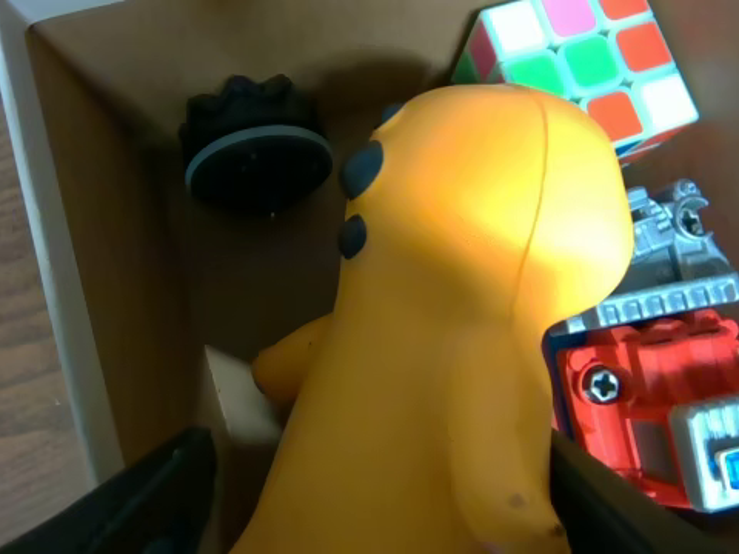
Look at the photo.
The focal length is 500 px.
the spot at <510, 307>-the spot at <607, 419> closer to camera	the spot at <510, 307>
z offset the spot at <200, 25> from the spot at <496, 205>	3.9 cm
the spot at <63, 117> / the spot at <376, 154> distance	7.5 cm
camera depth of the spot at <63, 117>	11.4 cm
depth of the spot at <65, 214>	10.1 cm
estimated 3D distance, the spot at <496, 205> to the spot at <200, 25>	9.4 cm
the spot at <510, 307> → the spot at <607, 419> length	7.8 cm
